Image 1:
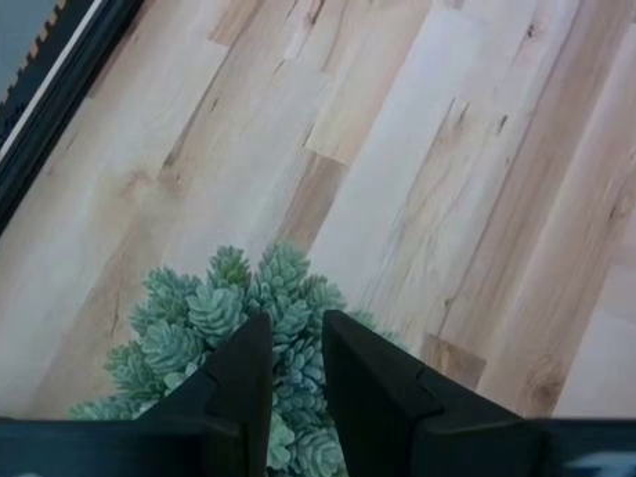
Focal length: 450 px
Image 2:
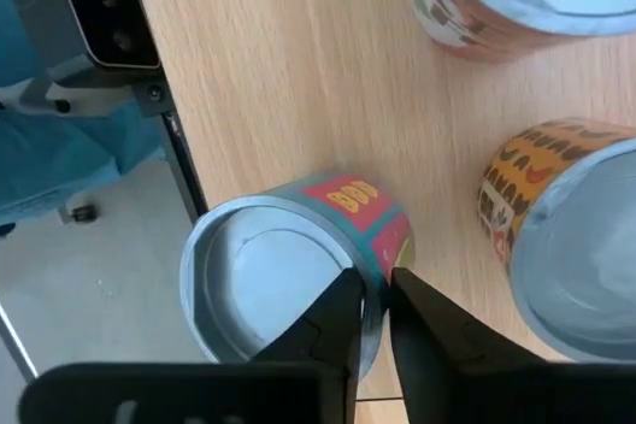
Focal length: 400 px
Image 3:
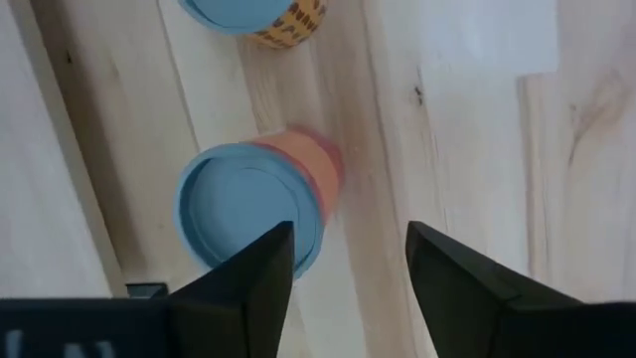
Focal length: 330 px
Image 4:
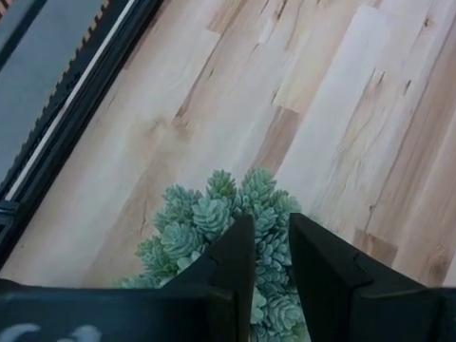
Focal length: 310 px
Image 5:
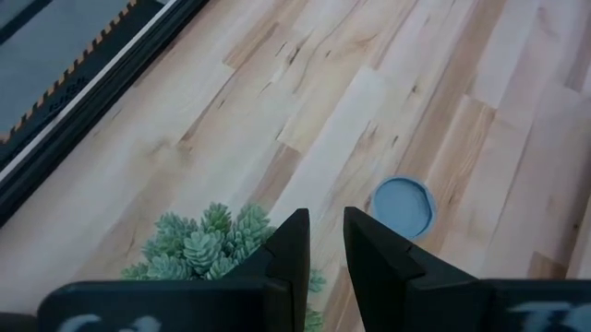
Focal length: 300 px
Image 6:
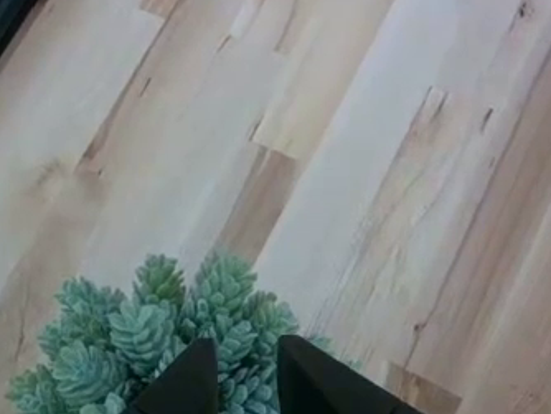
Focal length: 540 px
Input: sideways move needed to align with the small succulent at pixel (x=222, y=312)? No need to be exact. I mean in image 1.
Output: Left 2 centimetres.
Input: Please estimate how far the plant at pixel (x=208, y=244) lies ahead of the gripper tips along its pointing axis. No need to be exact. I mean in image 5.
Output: 5 centimetres.
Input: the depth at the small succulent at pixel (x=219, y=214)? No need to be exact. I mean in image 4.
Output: 18 centimetres.
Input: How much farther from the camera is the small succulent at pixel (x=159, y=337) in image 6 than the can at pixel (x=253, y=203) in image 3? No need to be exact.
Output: 5 centimetres.
